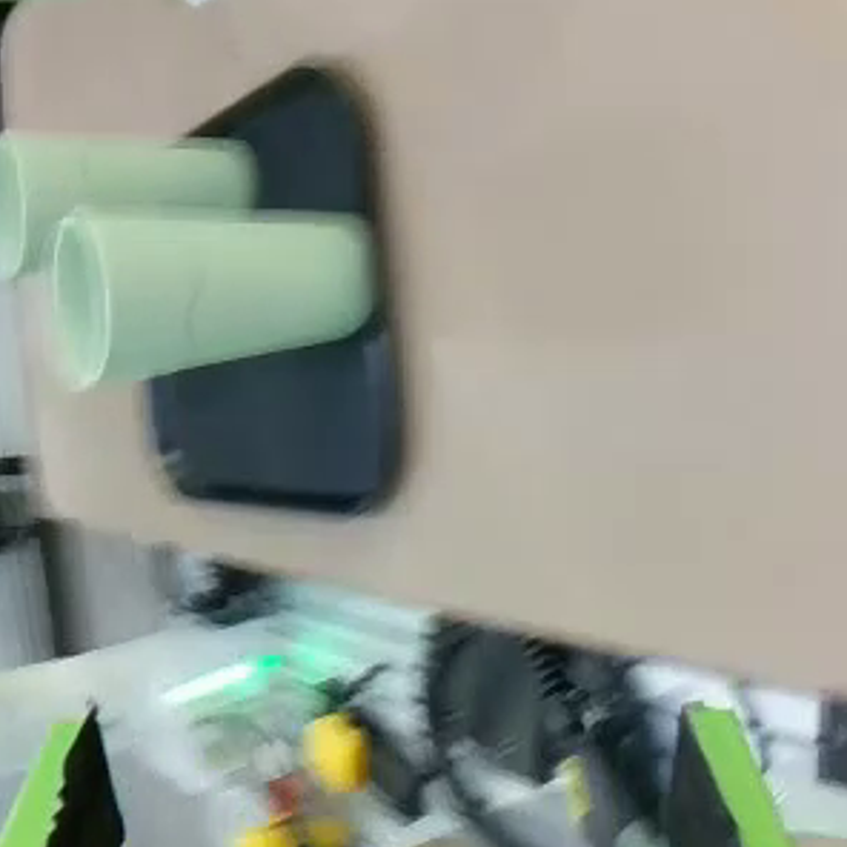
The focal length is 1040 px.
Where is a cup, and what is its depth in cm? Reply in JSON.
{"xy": [161, 296], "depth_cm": 48.3}
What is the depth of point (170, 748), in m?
1.03
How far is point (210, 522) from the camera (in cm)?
78.4
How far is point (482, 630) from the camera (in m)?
0.74
